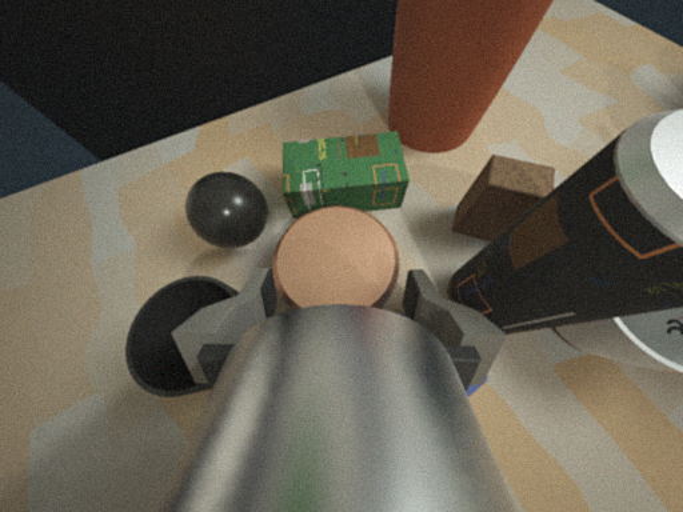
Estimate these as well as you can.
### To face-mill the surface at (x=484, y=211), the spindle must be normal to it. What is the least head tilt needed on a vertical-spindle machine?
90°.

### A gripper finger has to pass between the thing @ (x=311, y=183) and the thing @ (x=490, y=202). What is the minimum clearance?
4.5 cm.

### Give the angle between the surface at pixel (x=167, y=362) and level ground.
89°.

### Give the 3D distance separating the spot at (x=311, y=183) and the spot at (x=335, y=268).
6.9 cm.

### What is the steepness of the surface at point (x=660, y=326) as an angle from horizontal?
76°.

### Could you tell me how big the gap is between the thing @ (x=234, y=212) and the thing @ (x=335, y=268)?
2.0 cm.

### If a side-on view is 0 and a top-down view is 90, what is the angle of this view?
67°.

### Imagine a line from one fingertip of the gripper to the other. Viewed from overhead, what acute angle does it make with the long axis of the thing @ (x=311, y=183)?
6°.

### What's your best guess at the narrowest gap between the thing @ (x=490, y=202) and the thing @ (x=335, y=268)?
5.8 cm.

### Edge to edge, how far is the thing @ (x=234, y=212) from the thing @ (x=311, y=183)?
1.4 cm.

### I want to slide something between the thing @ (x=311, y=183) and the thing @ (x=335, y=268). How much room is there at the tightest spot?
1.2 cm.

